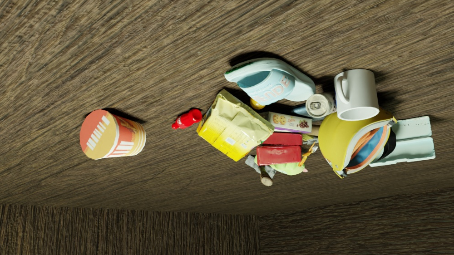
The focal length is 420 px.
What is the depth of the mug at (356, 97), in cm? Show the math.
Edge pixels: (357, 68), (357, 120)
True span ≈ 11.5 cm
Span in the image = 120 - 68 = 52 px
Depth = focal length * true span / span in the image = 420 * 11.5 / 52 = 92.9 cm
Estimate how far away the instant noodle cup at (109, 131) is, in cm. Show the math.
Edge pixels: (79, 134), (146, 134)
True span ≈ 17.4 cm
Span in the image = 146 - 79 = 67 px
Depth = focal length * true span / span in the image = 420 * 17.4 / 67 = 109.1 cm
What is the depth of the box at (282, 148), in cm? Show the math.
Edge pixels: (256, 149), (301, 149)
True span ≈ 12.7 cm
Span in the image = 301 - 256 = 45 px
Depth = focal length * true span / span in the image = 420 * 12.7 / 45 = 118.5 cm
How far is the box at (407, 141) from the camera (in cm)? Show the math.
Edge pixels: (369, 164), (435, 153)
True span ≈ 20.5 cm
Span in the image = sqrt((435 - 369)^2 + (164 - 153)^2) = 67 px
Depth = focal length * true span / span in the image = 420 * 20.5 / 67 = 128.5 cm
